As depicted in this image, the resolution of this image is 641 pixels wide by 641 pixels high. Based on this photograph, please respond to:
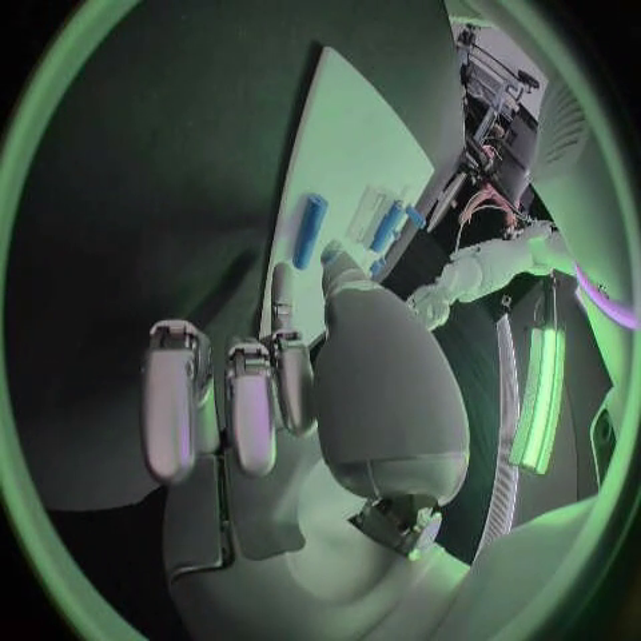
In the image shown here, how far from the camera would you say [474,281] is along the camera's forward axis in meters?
0.340

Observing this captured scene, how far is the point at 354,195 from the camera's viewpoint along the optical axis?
0.156 metres

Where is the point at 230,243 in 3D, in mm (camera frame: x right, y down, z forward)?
(-50, -35, 94)

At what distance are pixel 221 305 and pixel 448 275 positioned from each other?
49.5 centimetres

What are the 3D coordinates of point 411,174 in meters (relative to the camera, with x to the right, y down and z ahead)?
(0.145, -0.177, 0.218)

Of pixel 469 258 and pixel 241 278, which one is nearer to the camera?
pixel 241 278

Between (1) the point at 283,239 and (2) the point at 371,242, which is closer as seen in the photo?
(1) the point at 283,239

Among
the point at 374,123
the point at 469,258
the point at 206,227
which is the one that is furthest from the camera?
the point at 469,258

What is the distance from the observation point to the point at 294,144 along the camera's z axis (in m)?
0.081

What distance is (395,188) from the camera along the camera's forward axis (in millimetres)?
209

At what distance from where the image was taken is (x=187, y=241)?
0.070 metres

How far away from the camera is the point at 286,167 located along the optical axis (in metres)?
0.088

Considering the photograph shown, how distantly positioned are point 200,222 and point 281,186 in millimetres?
49

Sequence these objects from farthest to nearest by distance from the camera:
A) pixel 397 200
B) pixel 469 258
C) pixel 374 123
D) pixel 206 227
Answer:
pixel 469 258 > pixel 397 200 > pixel 374 123 > pixel 206 227

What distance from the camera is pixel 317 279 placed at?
21.8 centimetres

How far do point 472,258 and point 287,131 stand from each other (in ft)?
1.673

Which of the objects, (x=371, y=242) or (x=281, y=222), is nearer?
(x=281, y=222)

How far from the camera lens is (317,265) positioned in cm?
19.6

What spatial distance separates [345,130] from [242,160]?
0.242 feet

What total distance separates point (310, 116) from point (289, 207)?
0.162ft

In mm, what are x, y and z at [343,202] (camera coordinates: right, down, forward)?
(25, -87, 152)

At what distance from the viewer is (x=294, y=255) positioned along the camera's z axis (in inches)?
5.82

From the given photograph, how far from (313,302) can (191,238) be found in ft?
0.632
